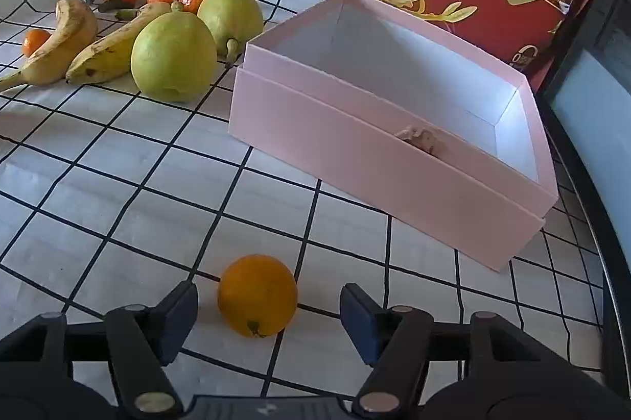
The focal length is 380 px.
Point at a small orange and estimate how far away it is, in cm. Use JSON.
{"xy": [258, 288], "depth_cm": 14.6}
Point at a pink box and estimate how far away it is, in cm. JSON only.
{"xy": [329, 85], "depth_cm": 19.4}
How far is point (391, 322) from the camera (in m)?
0.090
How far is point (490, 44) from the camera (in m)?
0.297
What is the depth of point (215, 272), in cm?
18.0
